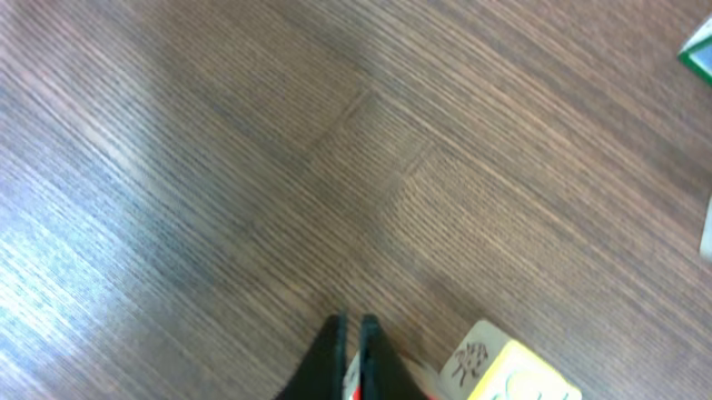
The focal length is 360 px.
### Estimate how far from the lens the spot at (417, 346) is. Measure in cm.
~14.7 cm

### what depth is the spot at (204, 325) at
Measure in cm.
~14.8 cm

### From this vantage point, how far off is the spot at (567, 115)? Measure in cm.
~15.6 cm

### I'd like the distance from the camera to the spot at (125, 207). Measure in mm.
~153 mm

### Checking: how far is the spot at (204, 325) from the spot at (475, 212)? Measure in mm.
~122 mm

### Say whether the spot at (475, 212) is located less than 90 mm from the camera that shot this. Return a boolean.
false

